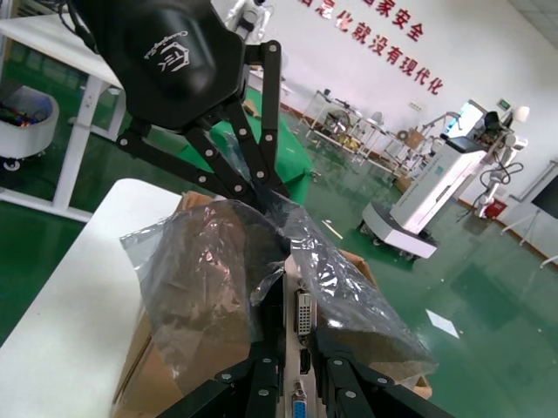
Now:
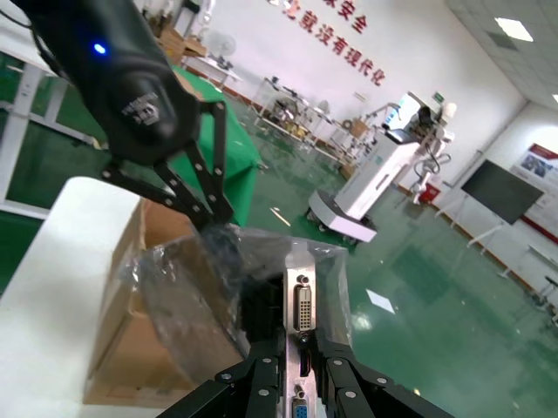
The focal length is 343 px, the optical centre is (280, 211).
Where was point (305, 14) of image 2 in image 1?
[358, 26]
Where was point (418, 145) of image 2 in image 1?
[484, 154]
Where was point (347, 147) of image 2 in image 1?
[402, 159]
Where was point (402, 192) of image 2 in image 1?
[464, 207]
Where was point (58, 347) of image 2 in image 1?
[88, 360]
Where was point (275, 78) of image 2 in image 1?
[327, 91]
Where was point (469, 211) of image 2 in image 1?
[542, 228]
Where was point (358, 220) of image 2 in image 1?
[416, 235]
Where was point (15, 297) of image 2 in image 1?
[48, 301]
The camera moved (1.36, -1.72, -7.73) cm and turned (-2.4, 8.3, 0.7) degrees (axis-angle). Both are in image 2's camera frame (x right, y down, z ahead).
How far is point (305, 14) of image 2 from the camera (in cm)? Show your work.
Match in image 1: (358, 26)
Lens distortion: small
Corrected for the turn = (358, 26) rotated by (2.4, -8.3, -0.7) degrees = (306, 11)
Parallax in y = 11 − 14 = -3 px, too small to triangulate
Depth by eye ≈ 536.8 cm
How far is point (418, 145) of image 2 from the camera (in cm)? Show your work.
Match in image 1: (484, 154)
Lens distortion: small
Corrected for the turn = (484, 154) rotated by (2.4, -8.3, -0.7) degrees = (422, 142)
Parallax in x = 422 − 418 = 4 px, too small to triangulate
Depth by eye ≈ 309.5 cm
